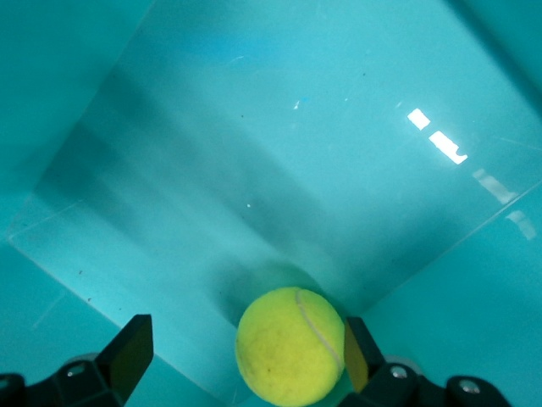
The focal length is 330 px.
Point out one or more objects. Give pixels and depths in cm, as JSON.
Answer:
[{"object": "tennis ball", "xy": [290, 346], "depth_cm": 17.5}, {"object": "blue bin", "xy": [254, 144], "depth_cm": 18.2}]

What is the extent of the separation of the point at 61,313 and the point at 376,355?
0.211m

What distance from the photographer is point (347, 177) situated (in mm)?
184

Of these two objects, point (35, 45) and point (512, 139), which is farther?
point (512, 139)

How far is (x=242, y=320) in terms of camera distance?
194mm

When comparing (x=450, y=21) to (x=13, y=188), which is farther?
(x=13, y=188)

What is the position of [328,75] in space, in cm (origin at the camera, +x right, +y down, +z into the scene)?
(2.8, -6.6, 16.6)

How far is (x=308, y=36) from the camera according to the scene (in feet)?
0.527

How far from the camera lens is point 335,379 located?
0.590 ft

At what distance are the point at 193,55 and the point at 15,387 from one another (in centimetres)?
15.5

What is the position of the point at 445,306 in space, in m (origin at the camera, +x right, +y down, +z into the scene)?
(0.090, 0.053, 0.169)

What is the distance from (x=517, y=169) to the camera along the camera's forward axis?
17.5 centimetres

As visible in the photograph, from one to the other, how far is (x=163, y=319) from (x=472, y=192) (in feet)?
0.715

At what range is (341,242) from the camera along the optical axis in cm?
19.9

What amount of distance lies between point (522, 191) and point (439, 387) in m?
0.132

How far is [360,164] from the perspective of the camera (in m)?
0.181

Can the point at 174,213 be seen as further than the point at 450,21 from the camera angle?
Yes

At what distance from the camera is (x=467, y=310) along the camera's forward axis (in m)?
0.158
